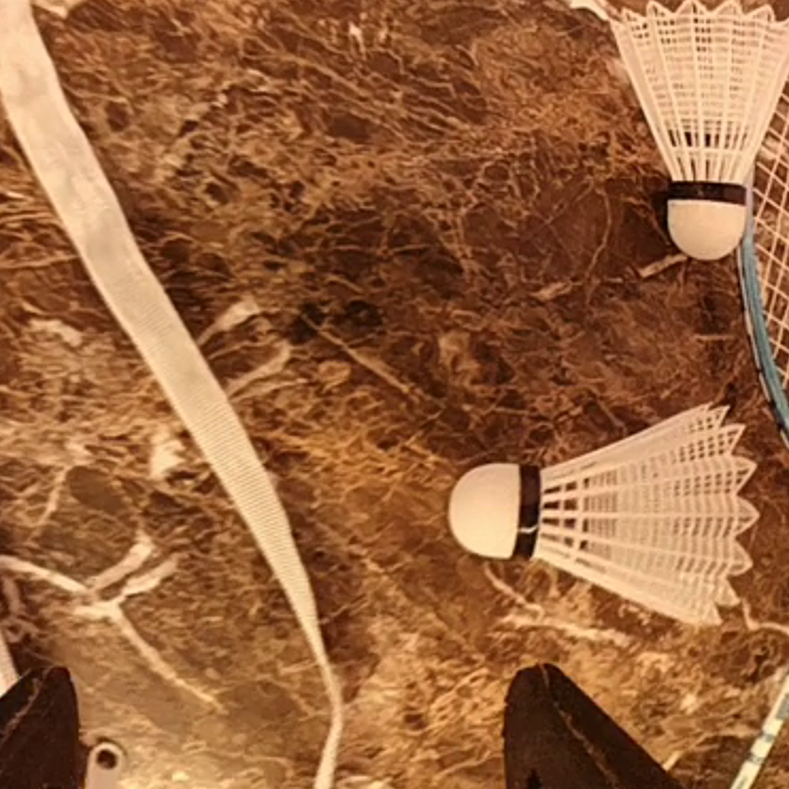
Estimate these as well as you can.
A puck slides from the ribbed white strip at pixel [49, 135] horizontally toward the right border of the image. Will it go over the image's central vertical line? Yes.
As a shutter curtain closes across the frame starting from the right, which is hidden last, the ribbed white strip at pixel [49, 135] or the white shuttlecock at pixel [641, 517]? The ribbed white strip.
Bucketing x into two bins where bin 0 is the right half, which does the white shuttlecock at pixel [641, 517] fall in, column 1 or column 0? Column 0.
